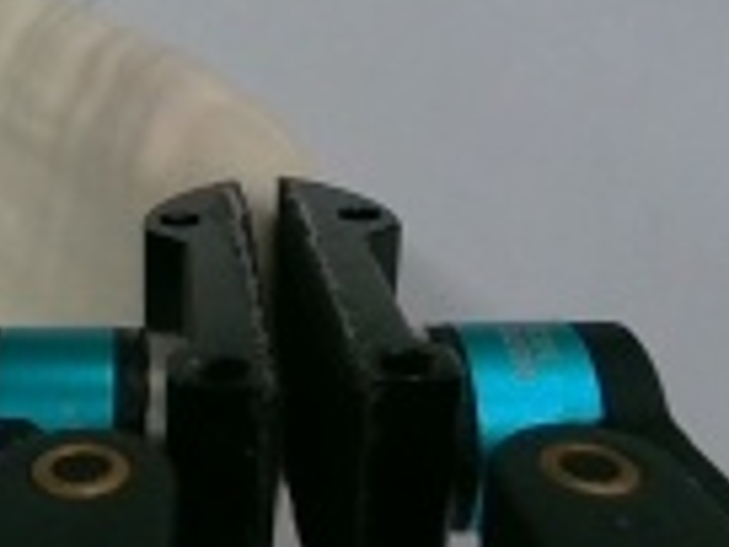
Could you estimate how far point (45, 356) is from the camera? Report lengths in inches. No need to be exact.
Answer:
3 inches
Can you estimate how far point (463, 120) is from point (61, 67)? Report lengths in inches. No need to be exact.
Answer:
2 inches
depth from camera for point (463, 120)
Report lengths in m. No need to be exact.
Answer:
0.17 meters
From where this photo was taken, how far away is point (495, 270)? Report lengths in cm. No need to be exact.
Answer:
16 centimeters
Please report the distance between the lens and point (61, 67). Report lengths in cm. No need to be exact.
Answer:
16 centimeters
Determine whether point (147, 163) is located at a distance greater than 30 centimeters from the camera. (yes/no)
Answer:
No
